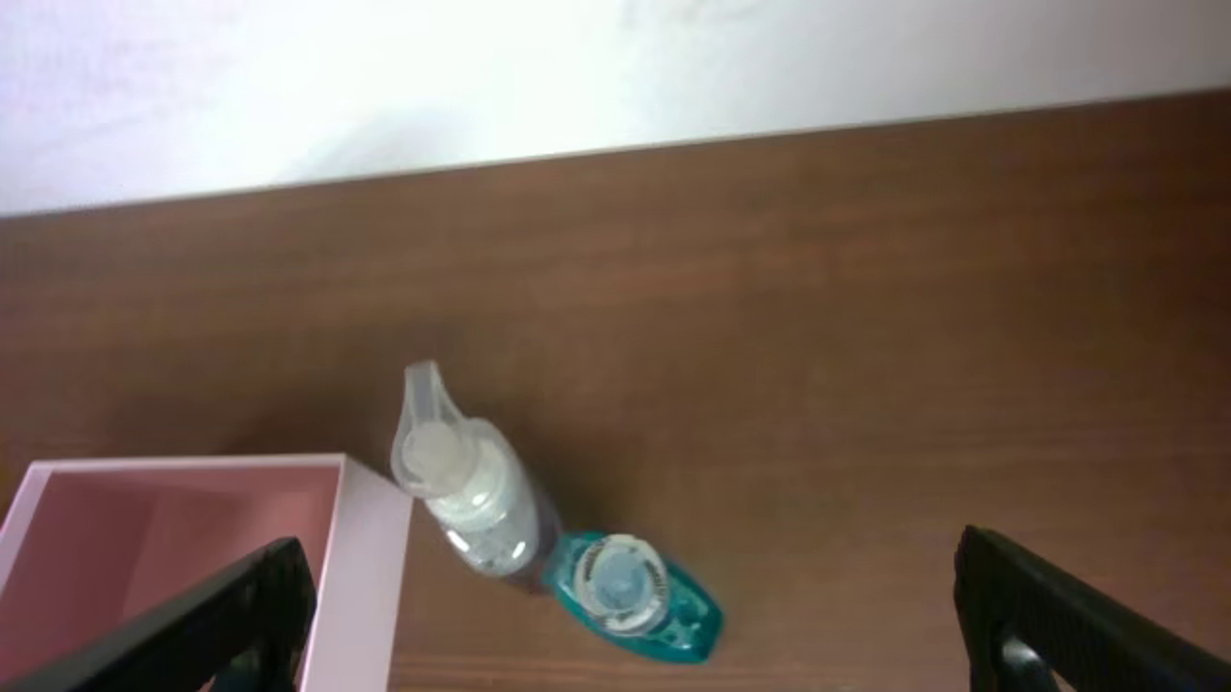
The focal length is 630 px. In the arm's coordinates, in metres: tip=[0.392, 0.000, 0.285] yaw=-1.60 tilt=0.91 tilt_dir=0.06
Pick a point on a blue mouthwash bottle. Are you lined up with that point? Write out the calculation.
Blue mouthwash bottle: pixel (626, 593)
Spot straight below the gripper: (651, 624)
Offset right in the image ≈ -0.008 m
Offset up in the image ≈ 0.009 m
Image right, in the arm's axes = (cos(yaw), sin(yaw)) = (cos(-1.60), sin(-1.60)) = (-0.029, -1.000)
Image up, in the arm's axes = (-sin(yaw), cos(yaw)) = (1.000, -0.029)
Move = offset right × image right + offset up × image up = -0.008 × (-0.029, -1.000) + 0.009 × (1.000, -0.029) = (0.009, 0.008) m
Goal = tip + move = (0.392, 0.000) + (0.009, 0.008) = (0.401, 0.008) m
Length of the move = √(0.009² + 0.008²) = 0.012 m
Lined up (within 0.02 m)? 0.012 < 0.02, so yes
